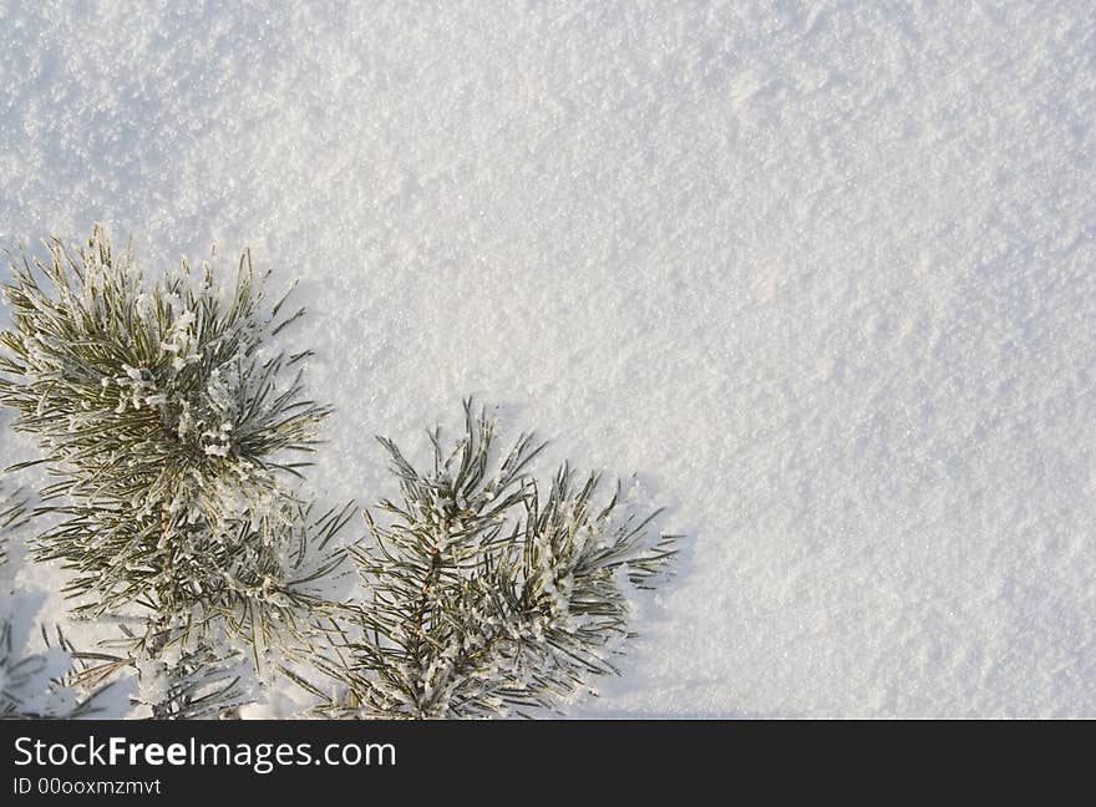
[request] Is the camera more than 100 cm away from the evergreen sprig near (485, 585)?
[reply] no
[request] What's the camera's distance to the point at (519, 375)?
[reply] 66.1 cm
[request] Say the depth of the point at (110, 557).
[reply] 55.2 cm
